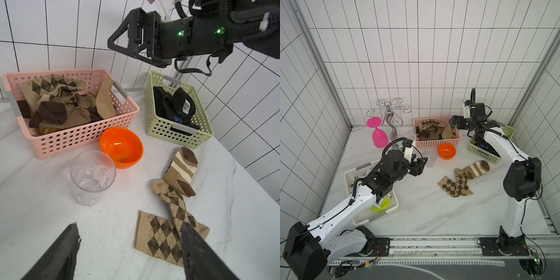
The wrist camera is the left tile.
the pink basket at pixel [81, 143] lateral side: left
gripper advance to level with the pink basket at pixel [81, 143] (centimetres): 29.7
